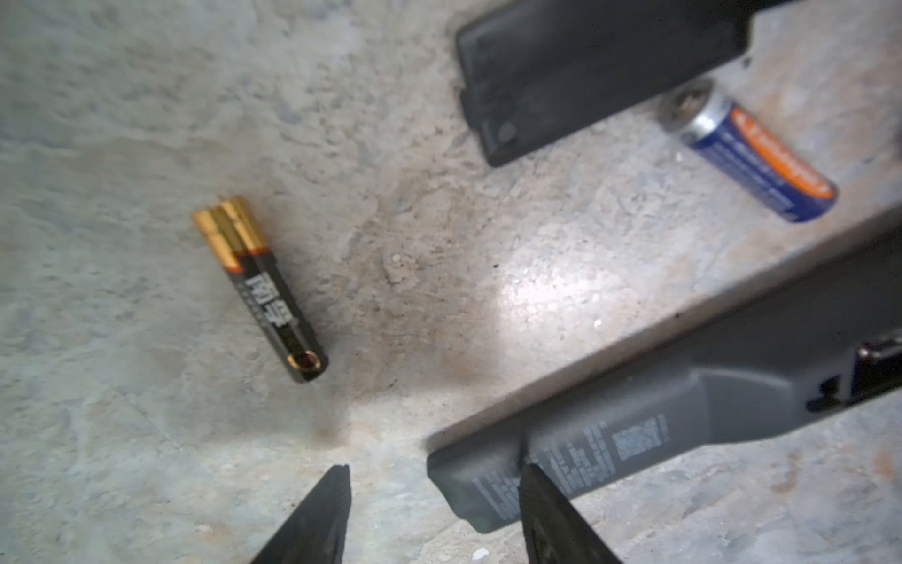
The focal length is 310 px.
- From the camera's view, if a tape measure were pulled out from the blue battery at pixel (746, 152) to reach the gripper, which way would it extend, left or right?
A: left
B: right
- A: left
- Which side of the blue battery at pixel (746, 152) do I nudge, right or left, so it ends up farther from the middle of the image?
A: left
B: right
- A: left
